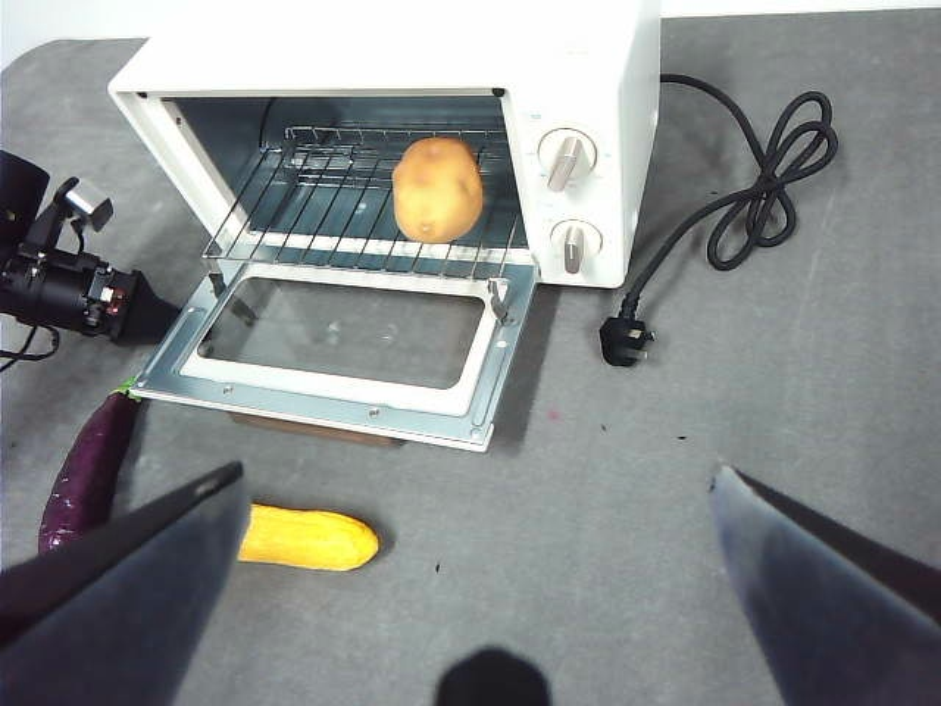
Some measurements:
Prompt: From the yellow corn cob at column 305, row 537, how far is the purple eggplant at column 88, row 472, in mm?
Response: That's roughly 187 mm.

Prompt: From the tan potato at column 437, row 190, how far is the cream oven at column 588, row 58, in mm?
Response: That's roughly 127 mm.

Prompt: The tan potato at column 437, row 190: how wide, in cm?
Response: It's about 6.4 cm across.

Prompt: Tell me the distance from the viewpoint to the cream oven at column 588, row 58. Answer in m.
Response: About 0.379 m from the camera.

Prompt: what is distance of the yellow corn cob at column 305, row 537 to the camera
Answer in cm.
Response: 42.4 cm, roughly.

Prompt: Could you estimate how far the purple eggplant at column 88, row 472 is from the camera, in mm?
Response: That's 486 mm.

